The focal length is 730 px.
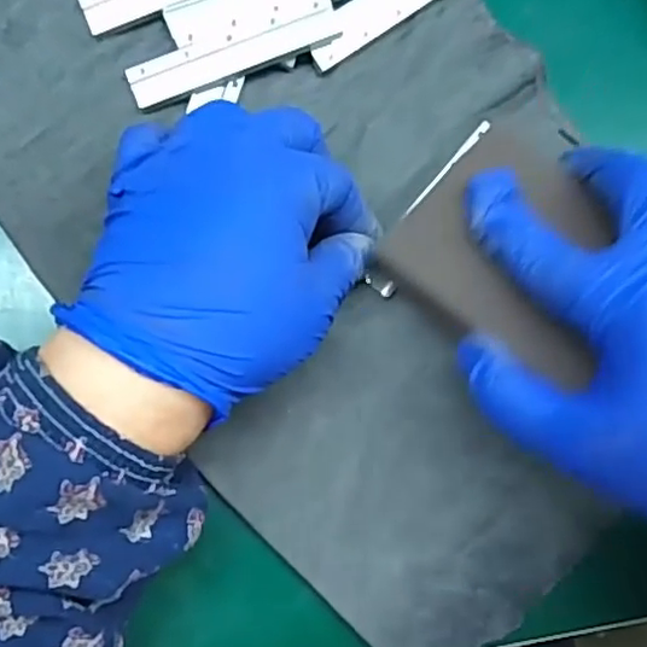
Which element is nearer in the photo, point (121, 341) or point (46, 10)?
point (121, 341)

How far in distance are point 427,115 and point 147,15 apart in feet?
0.377

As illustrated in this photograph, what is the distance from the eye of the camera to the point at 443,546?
0.927 feet

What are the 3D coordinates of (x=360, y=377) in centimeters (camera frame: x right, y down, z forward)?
(1.4, 2.1, 28.5)

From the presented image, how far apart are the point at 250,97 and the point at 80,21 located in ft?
0.227

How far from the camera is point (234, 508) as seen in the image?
269mm

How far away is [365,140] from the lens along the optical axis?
0.296 metres

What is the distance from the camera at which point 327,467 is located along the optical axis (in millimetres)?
280

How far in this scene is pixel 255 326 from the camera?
0.211 m

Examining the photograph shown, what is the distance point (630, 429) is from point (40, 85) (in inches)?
9.30

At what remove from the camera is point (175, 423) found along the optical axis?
0.204 metres

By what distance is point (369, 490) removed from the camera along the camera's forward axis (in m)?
0.281

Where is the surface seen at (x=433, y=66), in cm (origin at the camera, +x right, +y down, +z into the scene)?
(4.5, -10.4, 30.4)

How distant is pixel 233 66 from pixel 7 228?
104 millimetres

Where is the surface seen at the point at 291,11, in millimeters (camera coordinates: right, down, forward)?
(-12, -120, 287)

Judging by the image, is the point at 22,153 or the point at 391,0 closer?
the point at 22,153

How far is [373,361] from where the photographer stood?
28.6 cm

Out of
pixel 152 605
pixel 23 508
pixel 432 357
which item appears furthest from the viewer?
pixel 432 357

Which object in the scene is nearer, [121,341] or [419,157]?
[121,341]

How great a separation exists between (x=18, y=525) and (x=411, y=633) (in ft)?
0.518

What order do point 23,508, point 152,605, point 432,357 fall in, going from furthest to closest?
point 432,357 → point 152,605 → point 23,508

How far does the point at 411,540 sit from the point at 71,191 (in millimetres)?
184

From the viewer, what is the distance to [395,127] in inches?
11.75
